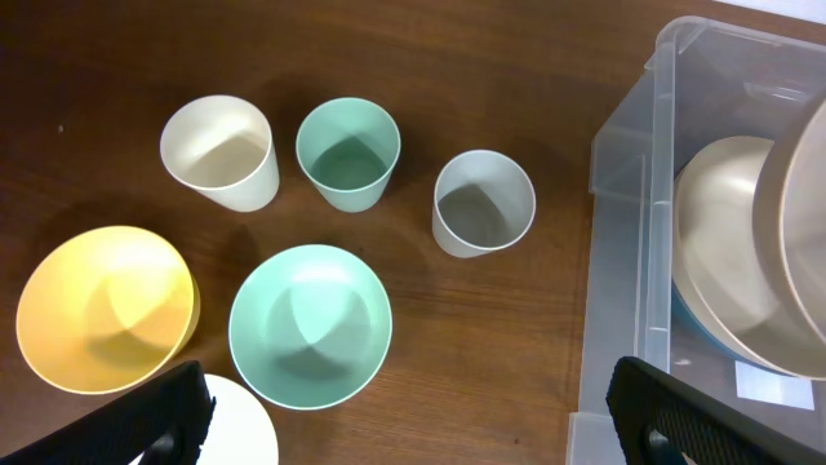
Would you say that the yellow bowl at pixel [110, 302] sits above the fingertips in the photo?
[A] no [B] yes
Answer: B
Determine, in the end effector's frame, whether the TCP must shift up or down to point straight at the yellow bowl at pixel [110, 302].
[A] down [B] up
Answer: A
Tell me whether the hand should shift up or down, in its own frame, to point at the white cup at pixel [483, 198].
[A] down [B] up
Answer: A
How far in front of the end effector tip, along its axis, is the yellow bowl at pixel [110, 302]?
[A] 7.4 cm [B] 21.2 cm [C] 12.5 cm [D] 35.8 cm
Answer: B
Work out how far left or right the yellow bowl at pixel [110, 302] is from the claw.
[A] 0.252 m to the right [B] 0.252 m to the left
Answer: B
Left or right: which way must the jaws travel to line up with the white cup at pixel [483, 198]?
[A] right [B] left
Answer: A
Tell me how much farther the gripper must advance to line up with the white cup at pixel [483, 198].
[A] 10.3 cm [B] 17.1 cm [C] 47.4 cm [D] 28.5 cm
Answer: D
